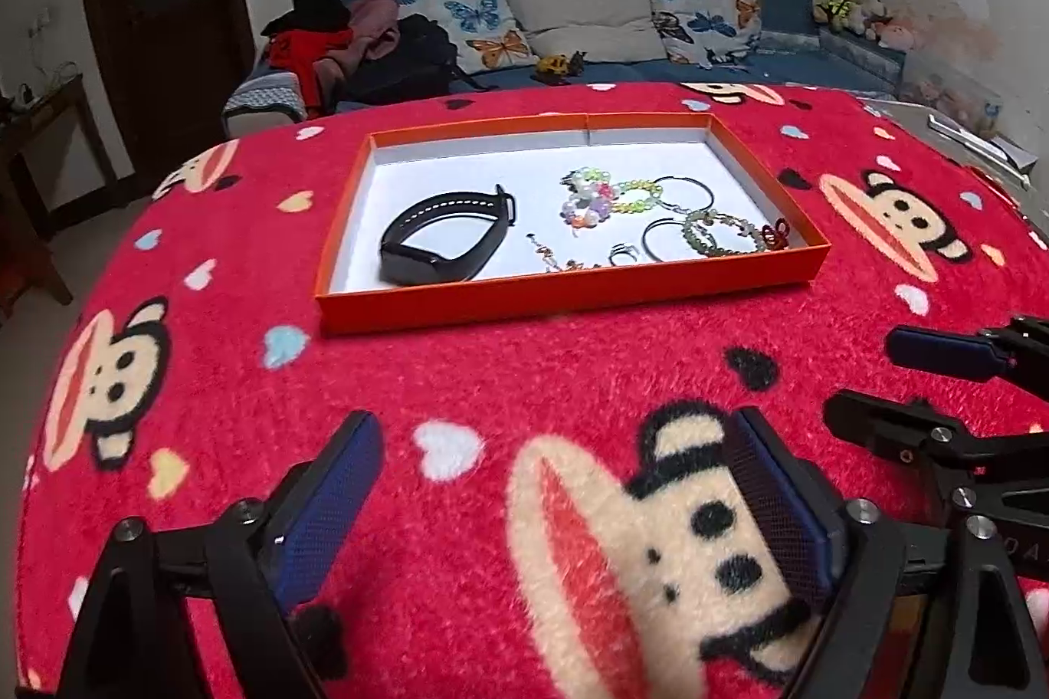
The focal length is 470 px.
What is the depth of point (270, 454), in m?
0.19
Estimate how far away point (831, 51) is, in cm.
185.6
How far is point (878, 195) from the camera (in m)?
0.36
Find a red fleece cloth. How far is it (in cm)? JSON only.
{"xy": [526, 580], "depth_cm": 15.5}
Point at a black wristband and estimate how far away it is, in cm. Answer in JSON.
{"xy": [403, 265], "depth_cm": 25.8}
